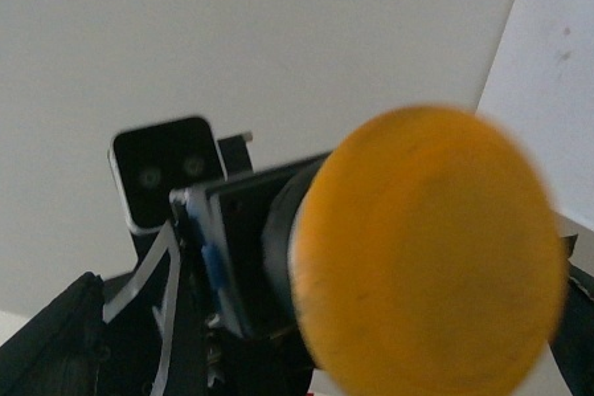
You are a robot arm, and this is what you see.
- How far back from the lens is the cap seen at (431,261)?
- 6.4 cm
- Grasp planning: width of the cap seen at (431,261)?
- 3.7 cm
